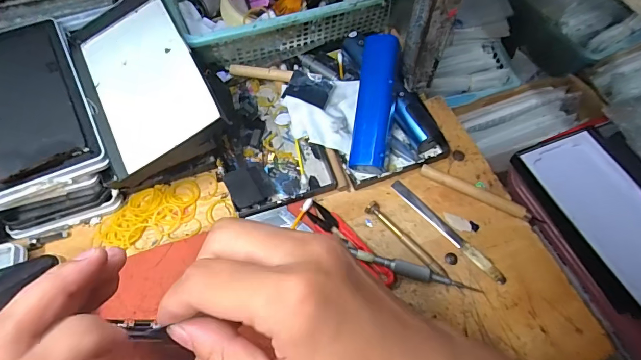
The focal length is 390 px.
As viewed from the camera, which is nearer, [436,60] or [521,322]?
[521,322]

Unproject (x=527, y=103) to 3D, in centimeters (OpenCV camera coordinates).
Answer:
(27.7, -10.2, 52.2)

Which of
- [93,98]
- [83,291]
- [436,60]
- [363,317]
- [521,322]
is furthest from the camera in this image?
[436,60]

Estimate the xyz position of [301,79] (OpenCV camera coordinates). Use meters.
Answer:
(-0.019, -0.104, 0.403)

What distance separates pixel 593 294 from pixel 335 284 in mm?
325

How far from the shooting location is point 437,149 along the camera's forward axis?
392 millimetres

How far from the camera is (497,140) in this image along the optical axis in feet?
1.654

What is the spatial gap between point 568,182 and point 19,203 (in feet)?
1.615

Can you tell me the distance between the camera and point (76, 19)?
397mm

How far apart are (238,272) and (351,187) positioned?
235mm

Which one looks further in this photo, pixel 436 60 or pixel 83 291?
pixel 436 60

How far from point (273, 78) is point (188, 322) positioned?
0.286 meters

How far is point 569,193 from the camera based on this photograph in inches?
14.45

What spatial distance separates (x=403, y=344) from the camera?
0.167m

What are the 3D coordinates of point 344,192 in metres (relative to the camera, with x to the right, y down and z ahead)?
(0.023, 0.012, 0.378)

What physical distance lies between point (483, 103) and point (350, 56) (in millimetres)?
209

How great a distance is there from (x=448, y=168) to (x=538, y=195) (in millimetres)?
89

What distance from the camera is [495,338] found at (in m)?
0.313

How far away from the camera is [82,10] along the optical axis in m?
0.400

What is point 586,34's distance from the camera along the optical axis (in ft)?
1.909

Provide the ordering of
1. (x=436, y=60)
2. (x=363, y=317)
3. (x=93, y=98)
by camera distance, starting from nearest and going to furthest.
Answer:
(x=363, y=317), (x=93, y=98), (x=436, y=60)

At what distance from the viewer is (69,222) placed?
0.361 m

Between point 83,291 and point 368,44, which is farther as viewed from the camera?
point 368,44
